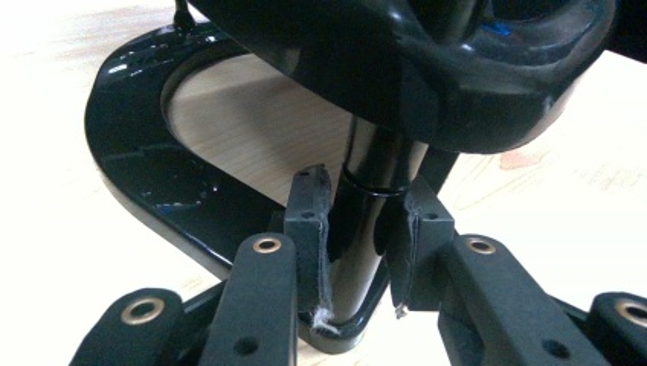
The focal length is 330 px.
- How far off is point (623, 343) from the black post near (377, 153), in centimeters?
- 5.4 cm
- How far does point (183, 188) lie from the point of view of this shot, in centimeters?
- 14.8 cm
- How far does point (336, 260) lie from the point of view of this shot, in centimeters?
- 9.6 cm
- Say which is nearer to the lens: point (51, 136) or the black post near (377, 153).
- the black post near (377, 153)
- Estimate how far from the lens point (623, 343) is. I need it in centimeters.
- 5.3 cm
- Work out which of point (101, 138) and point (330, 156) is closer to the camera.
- point (101, 138)
